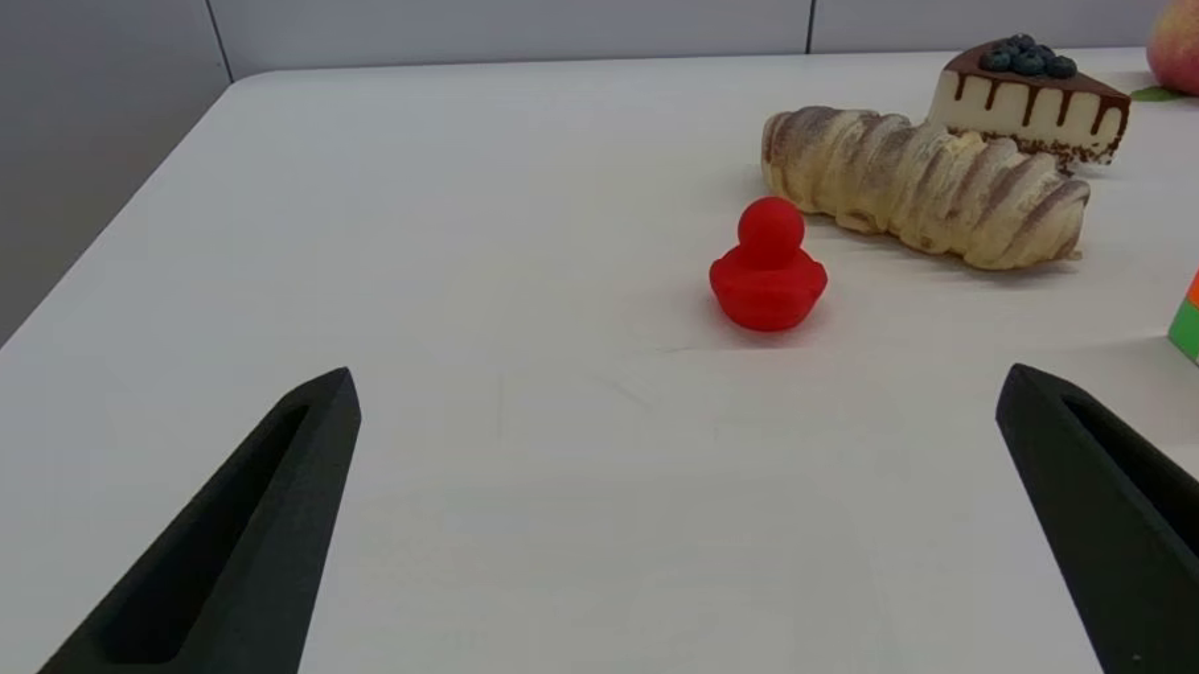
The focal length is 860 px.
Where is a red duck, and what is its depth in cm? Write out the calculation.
Position in the image: (767, 274)
Edge pixels: (739, 326), (803, 217)
Span in the image = sqrt((803 - 739)^2 + (326 - 217)^2) = 126 px
Physical span: about 4.9 cm
Depth = focal length * physical span / span in the image = 860 * 4.9 / 126 = 33.4 cm
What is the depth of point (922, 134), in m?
0.377
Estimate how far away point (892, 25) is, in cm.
58.0
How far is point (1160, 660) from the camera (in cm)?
8.6
